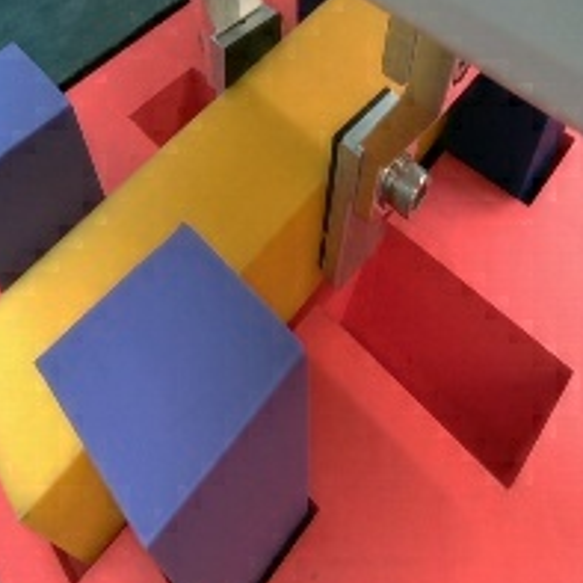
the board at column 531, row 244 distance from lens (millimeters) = 148
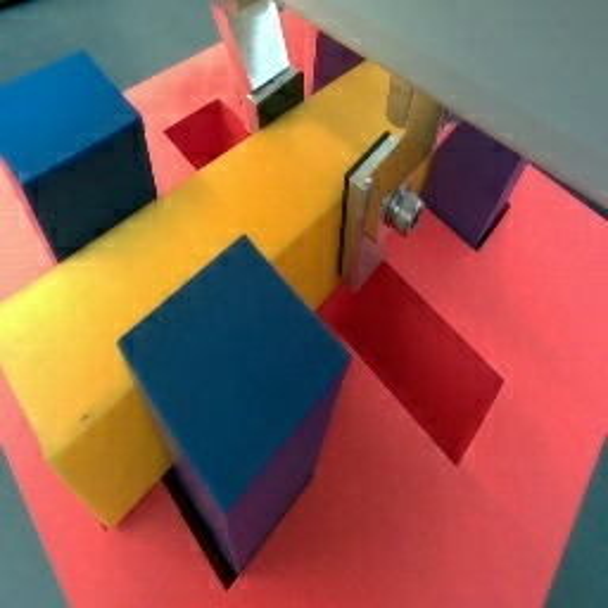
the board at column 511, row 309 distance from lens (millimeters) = 147
